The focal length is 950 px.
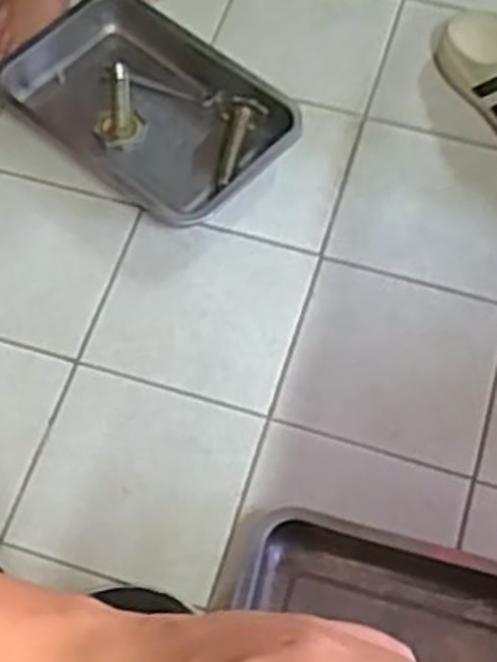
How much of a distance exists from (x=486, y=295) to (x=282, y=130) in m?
0.276

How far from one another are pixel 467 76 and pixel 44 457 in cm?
60.4

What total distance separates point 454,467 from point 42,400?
393 millimetres

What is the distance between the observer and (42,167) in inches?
40.99

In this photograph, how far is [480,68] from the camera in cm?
106.2

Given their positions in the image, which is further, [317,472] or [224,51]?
[224,51]

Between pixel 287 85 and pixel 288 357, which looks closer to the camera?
pixel 288 357

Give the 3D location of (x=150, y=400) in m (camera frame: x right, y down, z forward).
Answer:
(-0.095, 0.068, 0.915)

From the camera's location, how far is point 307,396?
3.013 feet

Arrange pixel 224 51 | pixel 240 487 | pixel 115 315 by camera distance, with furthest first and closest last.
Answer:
1. pixel 224 51
2. pixel 115 315
3. pixel 240 487

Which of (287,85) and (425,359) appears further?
(287,85)

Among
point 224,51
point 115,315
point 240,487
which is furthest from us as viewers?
point 224,51

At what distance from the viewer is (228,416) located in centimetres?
90.8

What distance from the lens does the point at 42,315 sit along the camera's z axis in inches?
37.47

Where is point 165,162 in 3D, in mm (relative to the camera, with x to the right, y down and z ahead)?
(-91, -180, 1057)

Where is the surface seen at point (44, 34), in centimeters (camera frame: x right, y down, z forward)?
(-22.7, -32.5, 108.2)

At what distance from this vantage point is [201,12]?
1.158m

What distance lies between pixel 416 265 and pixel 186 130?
29.8 centimetres

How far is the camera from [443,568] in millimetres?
821

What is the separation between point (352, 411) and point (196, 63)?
1.469 ft

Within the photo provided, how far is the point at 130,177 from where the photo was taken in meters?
1.039

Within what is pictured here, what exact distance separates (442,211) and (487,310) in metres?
0.126

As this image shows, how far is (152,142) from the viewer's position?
1.070 m
